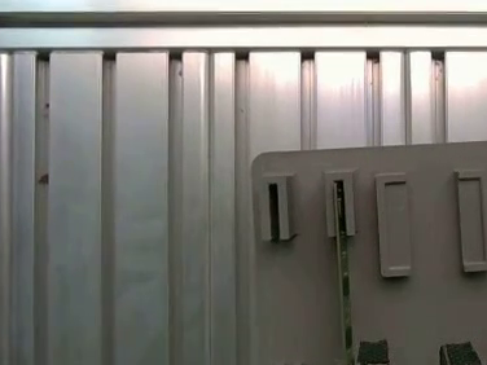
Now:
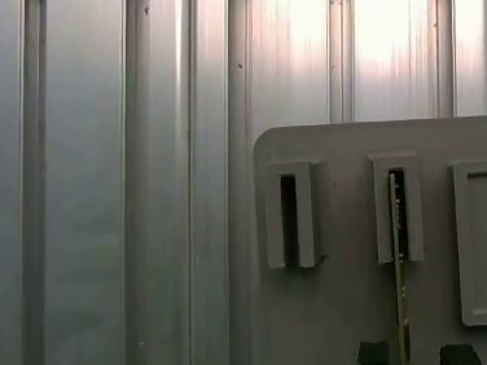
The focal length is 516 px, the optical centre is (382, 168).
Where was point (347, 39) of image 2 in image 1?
[312, 93]
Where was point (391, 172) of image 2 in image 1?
[335, 182]
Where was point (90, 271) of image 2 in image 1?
[145, 243]
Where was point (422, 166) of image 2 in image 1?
[358, 176]
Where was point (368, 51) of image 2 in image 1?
[325, 99]
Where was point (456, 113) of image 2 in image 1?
[381, 142]
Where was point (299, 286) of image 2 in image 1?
[280, 251]
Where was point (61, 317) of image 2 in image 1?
[127, 272]
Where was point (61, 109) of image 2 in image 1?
[126, 138]
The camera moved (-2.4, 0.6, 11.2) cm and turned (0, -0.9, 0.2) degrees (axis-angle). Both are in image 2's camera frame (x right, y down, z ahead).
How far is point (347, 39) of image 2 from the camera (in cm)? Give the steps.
Same point in image 1: (312, 93)
Lens distortion: small
Corrected for the turn = (312, 93) rotated by (0, 0.9, -0.2) degrees = (320, 93)
Disparity in y = 93 - 39 = 54 px
Pixels from centre = 93 - 168 = -75 px
Depth = (focal length · move down - pixels from centre · move ahead) / disparity = (516 · 0.6 - (-75) · 11.2) / 54 = (309.6 - (-840)) / 54 = 1149.6 / 54 = 21.3 cm
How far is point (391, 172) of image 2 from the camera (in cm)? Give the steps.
Same point in image 1: (335, 182)
Lens distortion: small
Corrected for the turn = (335, 182) rotated by (0, 0.9, -0.2) degrees = (343, 182)
Disparity in x = 343 - 391 = -48 px
Pixels from centre = 343 - 382 = -39 px
Depth = (focal length · move right - pixels from centre · move ahead) / disparity = (516 · (-2.4) - (-39) · 11.2) / (-48) = (-1238.4 - (-436.8)) / (-48) = -801.6 / (-48) = 16.7 cm
